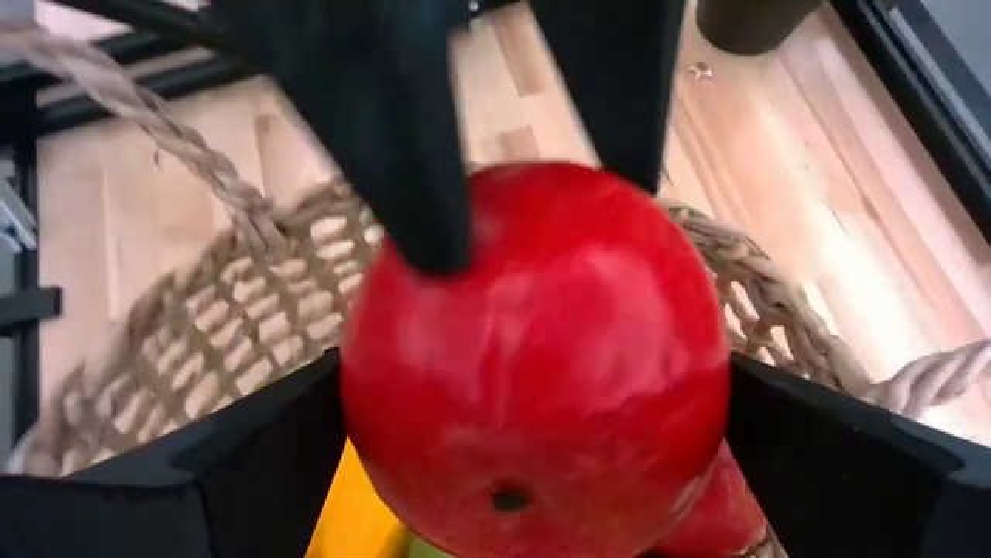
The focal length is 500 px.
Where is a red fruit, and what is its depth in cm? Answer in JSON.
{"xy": [534, 369], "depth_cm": 7.8}
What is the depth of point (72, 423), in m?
0.159
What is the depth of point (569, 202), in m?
0.086
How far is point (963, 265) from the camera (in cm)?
37.4
